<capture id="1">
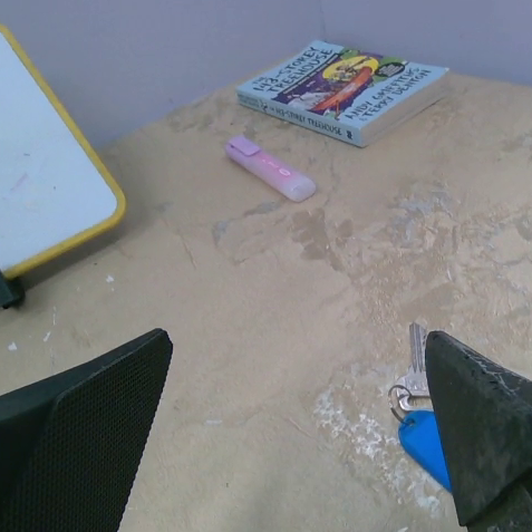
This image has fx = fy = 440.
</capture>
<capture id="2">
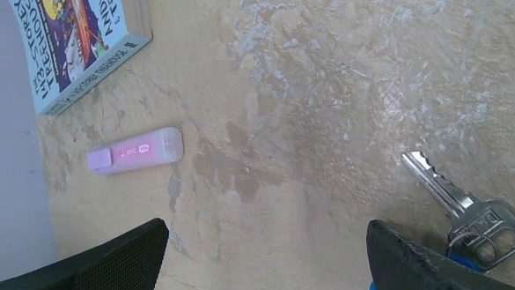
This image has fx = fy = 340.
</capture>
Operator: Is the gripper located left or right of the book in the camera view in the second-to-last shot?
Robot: left
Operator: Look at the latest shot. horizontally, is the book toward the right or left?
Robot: left
